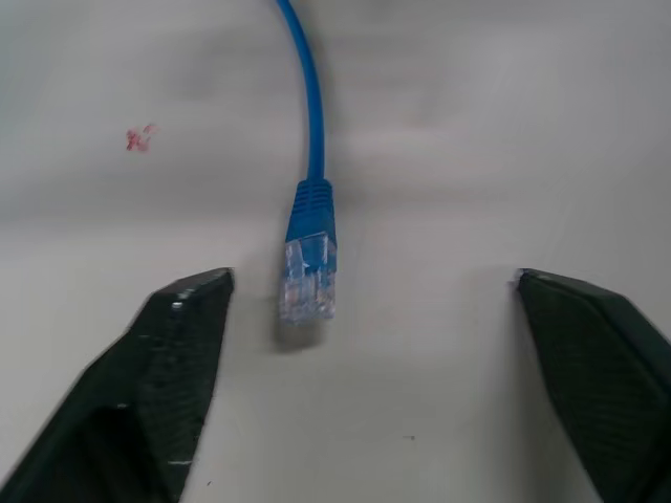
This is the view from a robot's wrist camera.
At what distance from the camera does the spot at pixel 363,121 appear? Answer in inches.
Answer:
4.9in
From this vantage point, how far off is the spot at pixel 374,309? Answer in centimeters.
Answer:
10.0cm
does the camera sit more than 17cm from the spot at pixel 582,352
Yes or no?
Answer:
no
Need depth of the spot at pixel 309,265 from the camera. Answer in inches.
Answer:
3.7in
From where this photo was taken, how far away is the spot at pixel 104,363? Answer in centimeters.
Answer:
6.2cm
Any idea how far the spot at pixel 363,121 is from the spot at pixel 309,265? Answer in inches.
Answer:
2.1in
